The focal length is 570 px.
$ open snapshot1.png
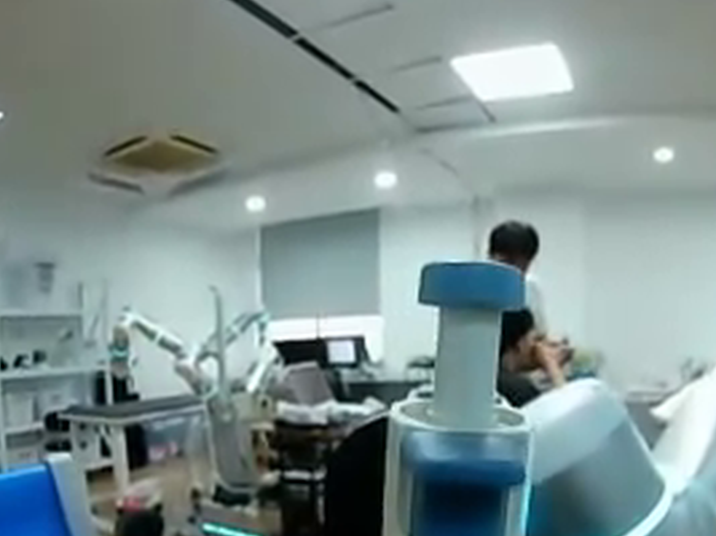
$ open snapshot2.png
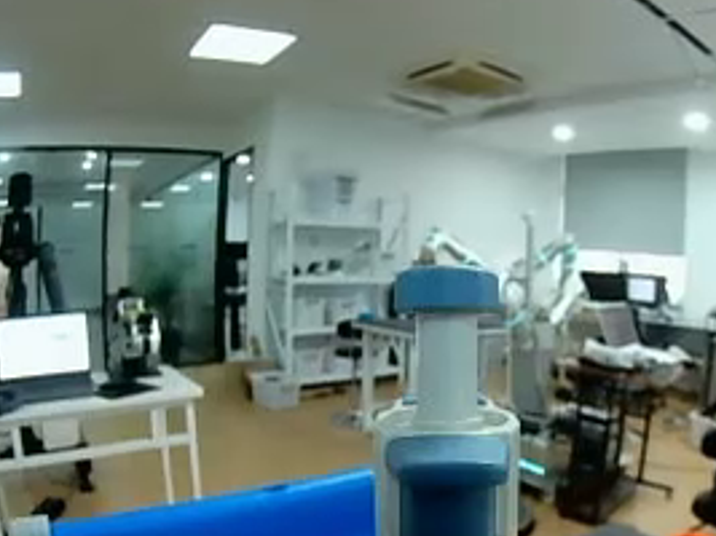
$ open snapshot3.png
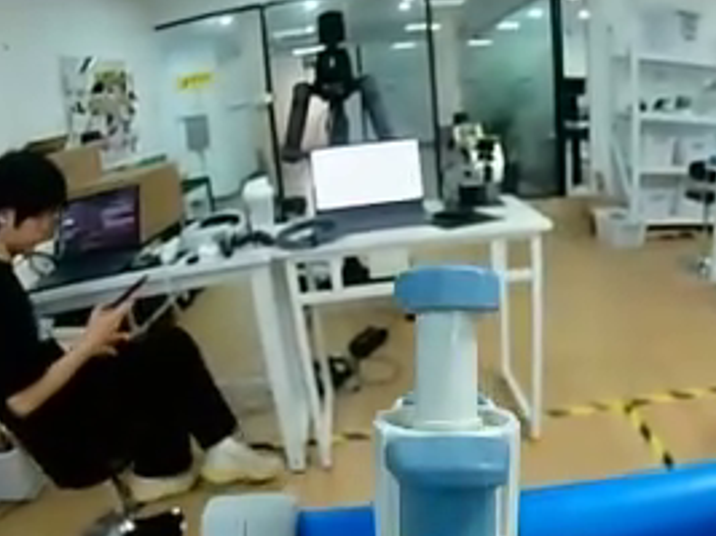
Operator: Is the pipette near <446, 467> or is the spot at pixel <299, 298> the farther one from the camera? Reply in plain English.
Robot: The spot at pixel <299, 298> is farther.
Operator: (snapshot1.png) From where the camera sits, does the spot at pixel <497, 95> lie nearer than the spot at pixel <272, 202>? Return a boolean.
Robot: true
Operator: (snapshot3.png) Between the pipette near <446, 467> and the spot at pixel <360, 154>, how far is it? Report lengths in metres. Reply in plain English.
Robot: ~1.83 meters
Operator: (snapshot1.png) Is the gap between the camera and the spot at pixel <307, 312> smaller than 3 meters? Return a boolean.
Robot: false
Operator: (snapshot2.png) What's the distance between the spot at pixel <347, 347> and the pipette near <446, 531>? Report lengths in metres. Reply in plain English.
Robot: They're about 3.81 meters apart.
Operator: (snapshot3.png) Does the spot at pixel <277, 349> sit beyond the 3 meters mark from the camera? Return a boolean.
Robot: false
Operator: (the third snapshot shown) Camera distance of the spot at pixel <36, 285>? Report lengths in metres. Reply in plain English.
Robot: Estimated at 1.67 meters.
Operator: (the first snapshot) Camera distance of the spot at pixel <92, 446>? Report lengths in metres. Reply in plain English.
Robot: Maybe 4.37 meters.
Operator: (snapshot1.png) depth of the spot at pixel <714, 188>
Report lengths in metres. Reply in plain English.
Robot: It's roughly 4.59 meters from the lens.
